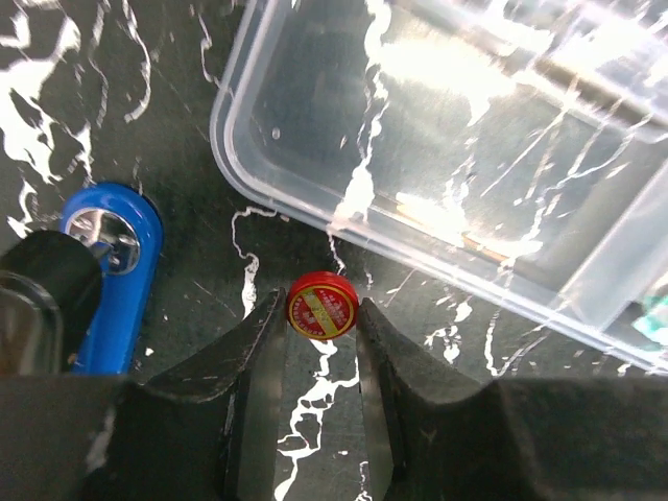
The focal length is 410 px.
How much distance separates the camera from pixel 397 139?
0.14 m

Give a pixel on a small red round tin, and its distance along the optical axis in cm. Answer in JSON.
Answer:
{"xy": [323, 305], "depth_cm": 13.9}

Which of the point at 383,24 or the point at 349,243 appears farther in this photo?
the point at 349,243

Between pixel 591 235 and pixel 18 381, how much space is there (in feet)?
0.58

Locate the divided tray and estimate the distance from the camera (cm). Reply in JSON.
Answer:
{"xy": [470, 158], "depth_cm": 14.6}

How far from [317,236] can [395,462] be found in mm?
107

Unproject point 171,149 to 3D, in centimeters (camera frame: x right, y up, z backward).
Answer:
(-5.7, 3.8, -14.9)

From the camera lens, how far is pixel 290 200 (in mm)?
156

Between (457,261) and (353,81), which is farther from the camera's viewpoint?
(457,261)

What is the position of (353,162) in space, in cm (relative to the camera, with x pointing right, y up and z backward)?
(1.0, 3.3, -14.8)

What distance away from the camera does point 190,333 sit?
185 millimetres

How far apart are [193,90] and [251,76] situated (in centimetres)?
2.1

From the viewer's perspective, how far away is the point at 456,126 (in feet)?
0.47

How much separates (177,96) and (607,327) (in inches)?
7.71

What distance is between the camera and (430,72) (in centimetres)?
13.5

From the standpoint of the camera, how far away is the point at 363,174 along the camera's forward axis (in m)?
0.15

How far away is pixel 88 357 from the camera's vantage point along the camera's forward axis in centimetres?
17.6

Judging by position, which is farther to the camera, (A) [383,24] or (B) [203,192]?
(B) [203,192]

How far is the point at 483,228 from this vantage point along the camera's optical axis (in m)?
0.16
